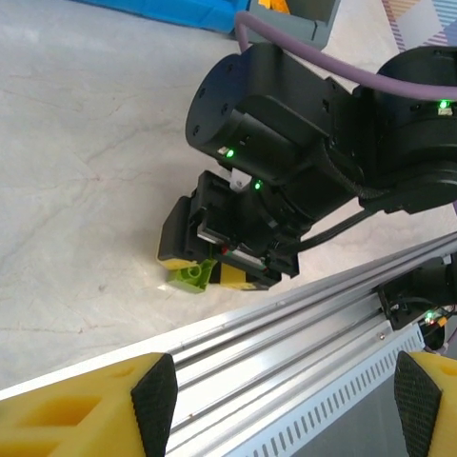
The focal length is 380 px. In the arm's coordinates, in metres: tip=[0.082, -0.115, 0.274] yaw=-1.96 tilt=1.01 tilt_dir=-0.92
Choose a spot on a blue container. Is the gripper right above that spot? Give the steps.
Blue container: pixel (214, 14)
Where the gripper would land: (67, 372)
Error right in the image ~ 0.070 m
Error up in the image ~ 0.378 m
Image right, in the arm's axes = (cos(yaw), sin(yaw)) = (cos(-1.96), sin(-1.96)) = (-0.379, -0.925)
Image up, in the arm's axes = (-sin(yaw), cos(yaw)) = (0.925, -0.379)
Move = error right * image right + error up * image up = 0.070 * (-0.379, -0.925) + 0.378 * (0.925, -0.379) = (0.323, -0.208) m
Goal = tip + move = (0.082, -0.115) + (0.323, -0.208) = (0.405, -0.323) m
Length of the move = sqrt(0.323**2 + (-0.208)**2) = 0.384 m
Lined up (within 0.02 m)? 0.384 >= 0.02, so no
